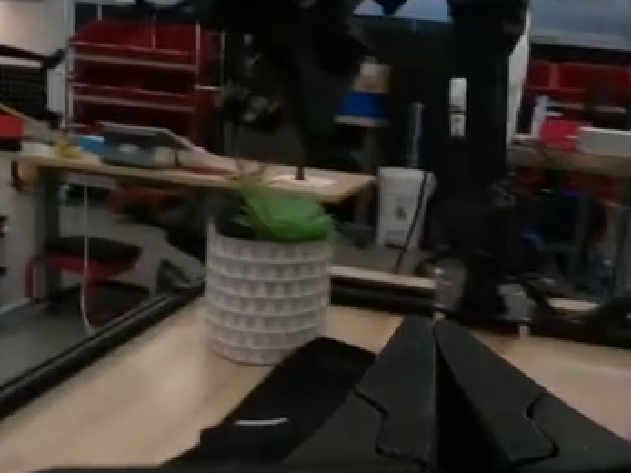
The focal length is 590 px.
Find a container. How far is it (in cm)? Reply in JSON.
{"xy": [268, 281], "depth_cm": 58.9}
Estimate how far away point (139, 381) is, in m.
0.540
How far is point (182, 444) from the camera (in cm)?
44.4
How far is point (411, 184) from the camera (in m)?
4.060
